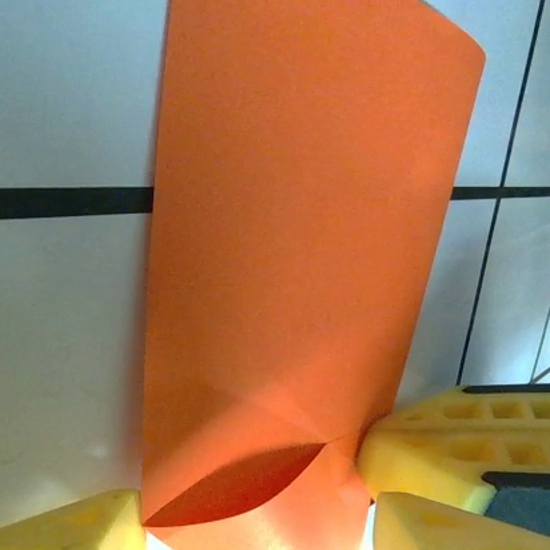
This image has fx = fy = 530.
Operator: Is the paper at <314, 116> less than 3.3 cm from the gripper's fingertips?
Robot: no
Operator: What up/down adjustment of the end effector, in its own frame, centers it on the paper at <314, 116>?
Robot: 6.3 cm up
